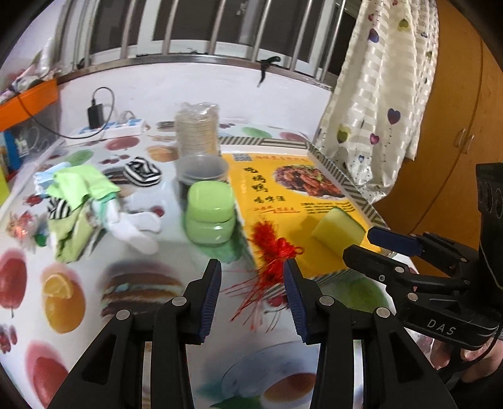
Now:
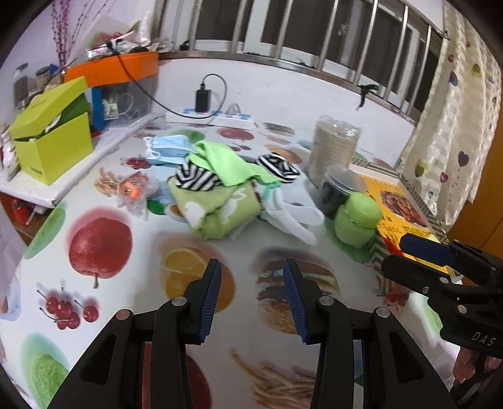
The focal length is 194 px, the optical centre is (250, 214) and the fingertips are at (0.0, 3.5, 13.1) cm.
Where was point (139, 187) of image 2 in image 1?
[23, 227]
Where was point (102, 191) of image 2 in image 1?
[10, 234]
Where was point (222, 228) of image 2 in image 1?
[73, 251]
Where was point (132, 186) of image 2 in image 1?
[18, 227]
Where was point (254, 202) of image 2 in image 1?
[85, 222]
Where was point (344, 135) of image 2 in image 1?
[196, 119]
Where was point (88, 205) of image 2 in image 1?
[2, 250]
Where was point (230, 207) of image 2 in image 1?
[75, 230]
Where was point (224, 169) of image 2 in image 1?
[70, 194]
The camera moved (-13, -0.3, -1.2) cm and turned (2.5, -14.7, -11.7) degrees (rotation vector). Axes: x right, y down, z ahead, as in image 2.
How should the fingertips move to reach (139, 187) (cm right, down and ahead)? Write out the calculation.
Same point in image 1: (23, 227)
Lens distortion: too large to triangulate
Depth ≈ 19.5 cm
Right of the camera ≈ -12.7 cm
Down from the camera ≈ -3.0 cm
Offset = (right, down, depth) - fingertips = (-12.7, -3.0, 19.5) - (0.0, 3.5, 13.1) = (-12.7, -6.5, 6.4) cm
If I closed now, would that point be between the fingertips? no
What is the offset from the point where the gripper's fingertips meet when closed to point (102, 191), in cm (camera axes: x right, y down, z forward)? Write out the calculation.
Same point in image 1: (10, 234)
Lens distortion: too large to triangulate
Depth ≈ 21.6 cm
Right of the camera ≈ -21.1 cm
Down from the camera ≈ -3.2 cm
Offset = (right, down, depth) - fingertips = (-21.1, -3.2, 21.6) - (0.0, 3.5, 13.1) = (-21.1, -6.7, 8.5) cm
If I closed now, would that point be between the fingertips? no
